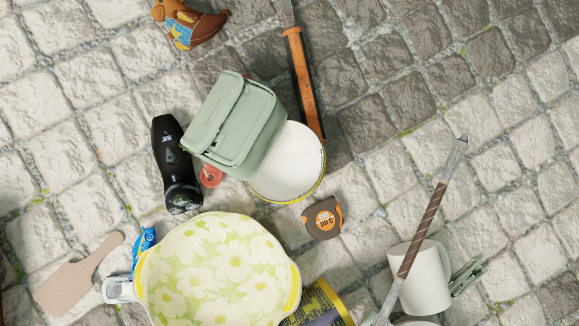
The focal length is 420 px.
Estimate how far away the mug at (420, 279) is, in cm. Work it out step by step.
Opposite edges: (425, 238), (425, 315)
Physical size across the line of sight ~ 11.7 cm
Size in pixels = 315 - 238 = 77 px
Depth = focal length * physical size / size in pixels = 420 * 11.7 / 77 = 63.8 cm
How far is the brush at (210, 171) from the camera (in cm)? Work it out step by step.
Opposite edges: (252, 78), (205, 187)
Physical size across the line of sight ~ 17.2 cm
Size in pixels = sqrt((252 - 205)**2 + (187 - 78)**2) = 119 px
Depth = focal length * physical size / size in pixels = 420 * 17.2 / 119 = 60.7 cm
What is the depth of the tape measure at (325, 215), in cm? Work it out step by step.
Opposite edges: (305, 227), (341, 211)
Physical size across the line of sight ~ 6.0 cm
Size in pixels = sqrt((341 - 305)**2 + (227 - 211)**2) = 39 px
Depth = focal length * physical size / size in pixels = 420 * 6.0 / 39 = 64.6 cm
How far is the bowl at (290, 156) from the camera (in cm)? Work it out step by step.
Opposite edges: (314, 131), (265, 200)
Physical size across the line of sight ~ 12.0 cm
Size in pixels = sqrt((314 - 265)**2 + (200 - 131)**2) = 85 px
Depth = focal length * physical size / size in pixels = 420 * 12.0 / 85 = 59.3 cm
